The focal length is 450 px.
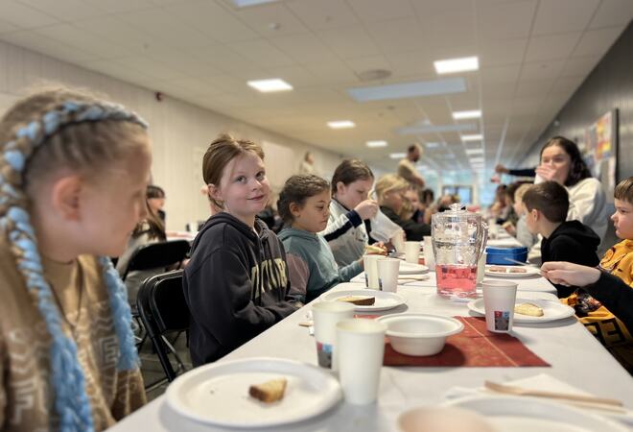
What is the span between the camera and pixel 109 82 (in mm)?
5551

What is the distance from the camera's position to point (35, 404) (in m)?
0.66

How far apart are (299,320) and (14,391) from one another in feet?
2.03

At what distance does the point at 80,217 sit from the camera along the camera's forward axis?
71 cm

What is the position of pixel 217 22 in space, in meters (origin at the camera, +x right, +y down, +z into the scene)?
(-0.85, -1.66, 3.92)

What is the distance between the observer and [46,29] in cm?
405

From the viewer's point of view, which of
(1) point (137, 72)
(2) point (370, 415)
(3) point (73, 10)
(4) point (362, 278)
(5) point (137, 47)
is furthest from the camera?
(1) point (137, 72)

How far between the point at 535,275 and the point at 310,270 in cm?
88

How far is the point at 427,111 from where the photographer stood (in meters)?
7.73

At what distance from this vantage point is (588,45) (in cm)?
463

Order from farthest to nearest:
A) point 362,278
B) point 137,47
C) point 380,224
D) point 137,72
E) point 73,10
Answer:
point 137,72 → point 137,47 → point 73,10 → point 380,224 → point 362,278

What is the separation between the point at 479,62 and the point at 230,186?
4.49 metres

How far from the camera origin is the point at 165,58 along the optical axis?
4867 mm

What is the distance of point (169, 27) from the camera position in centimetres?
401

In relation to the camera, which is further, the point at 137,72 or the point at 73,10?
the point at 137,72

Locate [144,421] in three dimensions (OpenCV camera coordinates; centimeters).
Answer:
(-24, 29, 63)

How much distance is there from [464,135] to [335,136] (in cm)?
298

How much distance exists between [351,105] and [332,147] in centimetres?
531

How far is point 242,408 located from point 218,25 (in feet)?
12.9

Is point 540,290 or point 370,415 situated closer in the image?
point 370,415

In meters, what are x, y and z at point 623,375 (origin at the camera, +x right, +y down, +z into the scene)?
(0.52, 0.27, 0.77)

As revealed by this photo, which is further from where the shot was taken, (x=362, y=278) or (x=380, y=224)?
(x=380, y=224)

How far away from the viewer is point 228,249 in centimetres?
129
